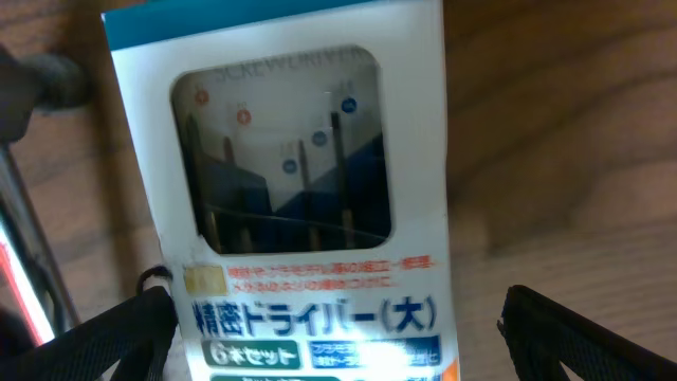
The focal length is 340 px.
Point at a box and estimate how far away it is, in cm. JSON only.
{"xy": [282, 91], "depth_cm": 7.7}
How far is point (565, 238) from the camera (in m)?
0.109
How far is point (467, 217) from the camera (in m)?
0.107
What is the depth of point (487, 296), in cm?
11.3
